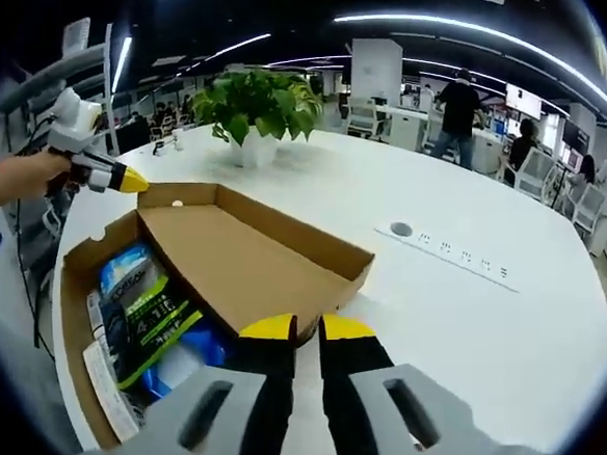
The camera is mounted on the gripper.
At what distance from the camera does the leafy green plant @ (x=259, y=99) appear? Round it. About 46 cm from the camera.
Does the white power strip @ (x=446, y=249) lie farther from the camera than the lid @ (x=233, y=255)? Yes.
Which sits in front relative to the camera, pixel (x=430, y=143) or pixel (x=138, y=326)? I'd say pixel (x=138, y=326).
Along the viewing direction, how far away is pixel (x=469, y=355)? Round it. Maybe 16 cm.
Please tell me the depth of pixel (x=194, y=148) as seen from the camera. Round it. About 88 cm.
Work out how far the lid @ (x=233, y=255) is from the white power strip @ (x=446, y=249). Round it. Around 32 cm.
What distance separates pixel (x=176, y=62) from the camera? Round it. It's about 409 cm away.
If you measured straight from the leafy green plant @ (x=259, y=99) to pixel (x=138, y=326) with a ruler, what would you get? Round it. Estimated: 52 cm.
